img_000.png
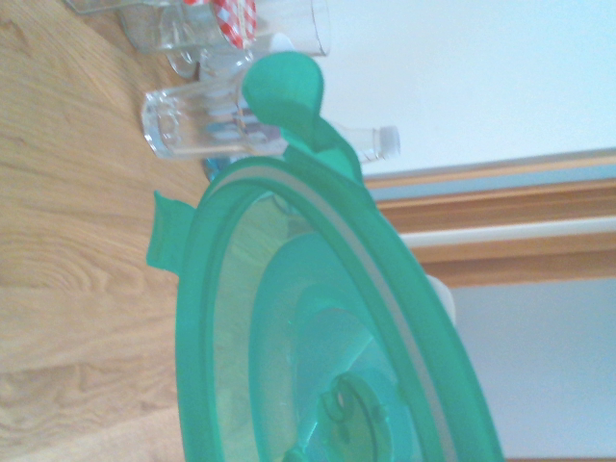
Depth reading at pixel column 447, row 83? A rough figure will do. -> From the lens, pixel column 447, row 83 is about 84 cm away.
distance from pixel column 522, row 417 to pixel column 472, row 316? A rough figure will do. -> The 3D distance between pixel column 522, row 417 and pixel column 472, row 316 comes to 38 cm.
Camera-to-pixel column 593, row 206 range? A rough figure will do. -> Looking through the camera, pixel column 593, row 206 is about 195 cm away.
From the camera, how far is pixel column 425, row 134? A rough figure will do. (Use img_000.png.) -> Looking through the camera, pixel column 425, row 134 is about 96 cm away.
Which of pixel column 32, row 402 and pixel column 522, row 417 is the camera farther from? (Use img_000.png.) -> Comparing pixel column 522, row 417 and pixel column 32, row 402, the more distant object is pixel column 522, row 417.
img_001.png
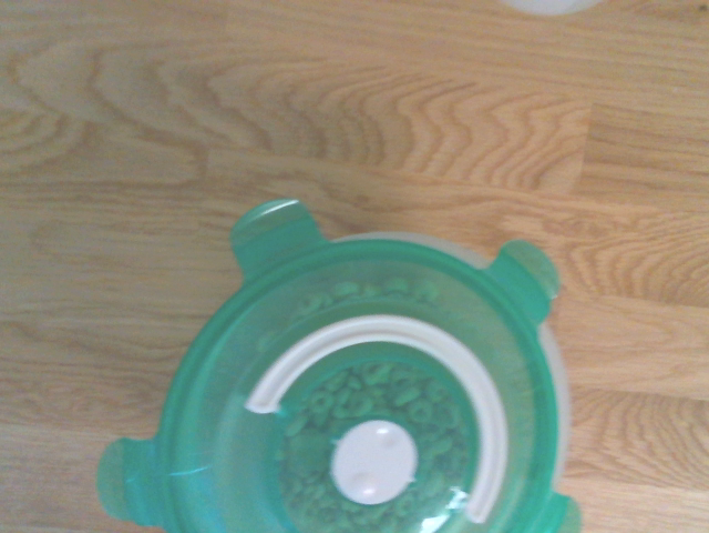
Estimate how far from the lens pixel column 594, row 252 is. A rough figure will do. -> Measured from the camera, pixel column 594, row 252 is 37 cm away.
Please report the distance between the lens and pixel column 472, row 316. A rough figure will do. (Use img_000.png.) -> Pixel column 472, row 316 is at a depth of 218 cm.
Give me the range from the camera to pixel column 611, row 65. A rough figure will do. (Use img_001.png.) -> Pixel column 611, row 65 sits 36 cm from the camera.
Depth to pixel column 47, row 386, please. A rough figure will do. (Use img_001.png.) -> Pixel column 47, row 386 sits 33 cm from the camera.
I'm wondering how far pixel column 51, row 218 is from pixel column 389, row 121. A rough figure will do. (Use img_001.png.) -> The direct distance between pixel column 389, row 121 and pixel column 51, row 218 works out to 17 cm.
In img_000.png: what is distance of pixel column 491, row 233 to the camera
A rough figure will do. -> Pixel column 491, row 233 lies at roughly 213 cm from the camera.
